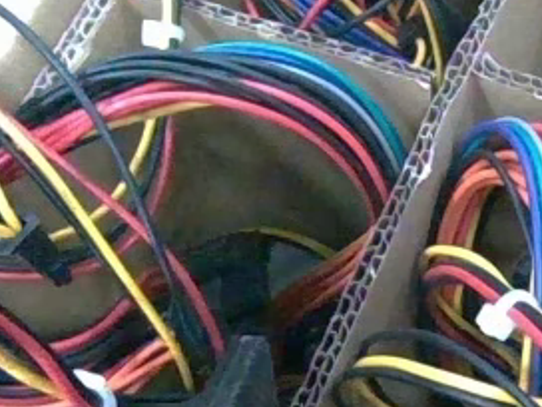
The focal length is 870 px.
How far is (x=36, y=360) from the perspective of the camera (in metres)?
0.174

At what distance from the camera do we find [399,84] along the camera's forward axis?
7.51 inches

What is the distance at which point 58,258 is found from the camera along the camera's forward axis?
17.1 centimetres

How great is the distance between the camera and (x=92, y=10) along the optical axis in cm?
21.4

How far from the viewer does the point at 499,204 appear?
193mm

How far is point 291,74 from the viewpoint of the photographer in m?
0.181

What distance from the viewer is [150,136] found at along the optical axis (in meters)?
0.200

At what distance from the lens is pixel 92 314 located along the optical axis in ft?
0.665

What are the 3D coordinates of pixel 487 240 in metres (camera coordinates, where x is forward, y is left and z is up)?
(0.199, -0.050, -0.008)

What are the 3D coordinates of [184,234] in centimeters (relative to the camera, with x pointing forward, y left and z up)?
(22.2, 2.0, -0.8)

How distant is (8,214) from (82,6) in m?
0.069

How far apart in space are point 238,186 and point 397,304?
0.057 meters

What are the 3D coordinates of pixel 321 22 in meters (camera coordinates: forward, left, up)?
(0.219, -0.013, 0.043)

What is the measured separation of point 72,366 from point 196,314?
2.6 centimetres

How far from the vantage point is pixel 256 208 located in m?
0.225
